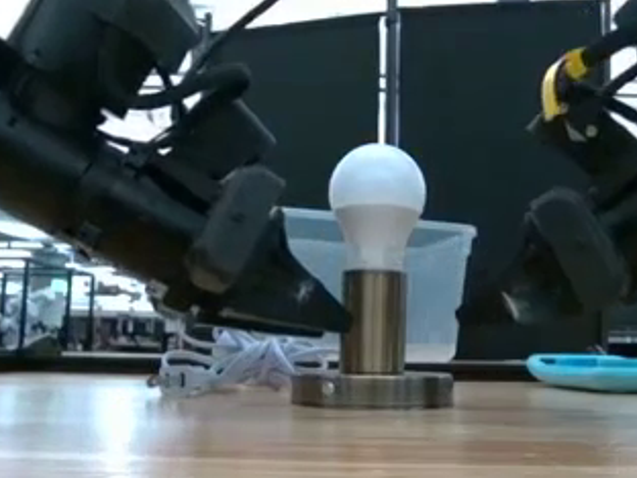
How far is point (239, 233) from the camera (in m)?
0.285
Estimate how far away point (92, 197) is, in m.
0.323
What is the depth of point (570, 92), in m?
0.328
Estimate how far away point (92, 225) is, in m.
0.325
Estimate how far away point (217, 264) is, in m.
0.280
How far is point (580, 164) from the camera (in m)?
0.346
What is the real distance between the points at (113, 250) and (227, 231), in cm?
8.7
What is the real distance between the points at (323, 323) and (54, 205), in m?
0.146
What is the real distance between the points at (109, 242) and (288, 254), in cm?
8.9
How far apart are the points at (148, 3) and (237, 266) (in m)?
0.142
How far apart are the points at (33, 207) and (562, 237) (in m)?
0.249
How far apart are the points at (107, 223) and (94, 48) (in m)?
0.082
